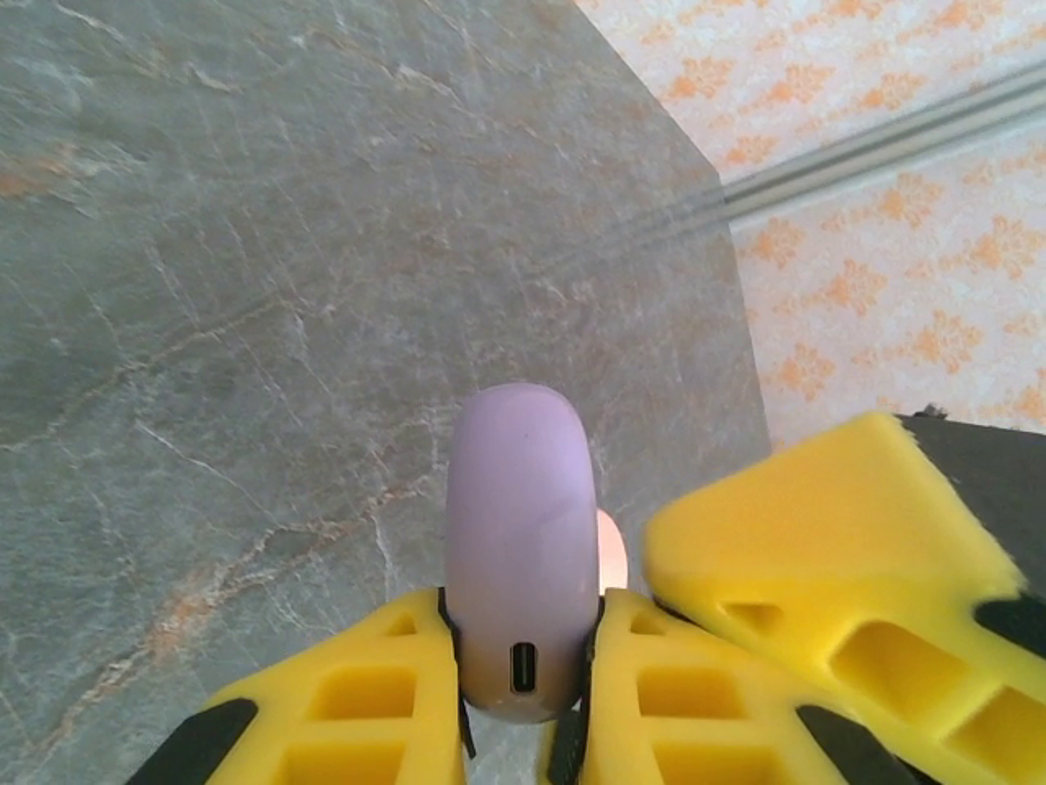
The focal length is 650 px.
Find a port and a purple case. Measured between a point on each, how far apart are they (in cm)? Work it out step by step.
Port: at (523, 668), depth ≈ 8.1 cm
Purple case: at (520, 515), depth ≈ 7.9 cm
Difference in the image plane ≈ 2.0 cm
Depth difference = 8.1 - 7.9 = 0.2 cm
Distance = √(difference in the image plane² + depth difference²) = √(2.0² + 0.2²) = 2.0 cm
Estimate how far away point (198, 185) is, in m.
0.17
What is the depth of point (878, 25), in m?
0.48
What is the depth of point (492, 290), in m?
0.27
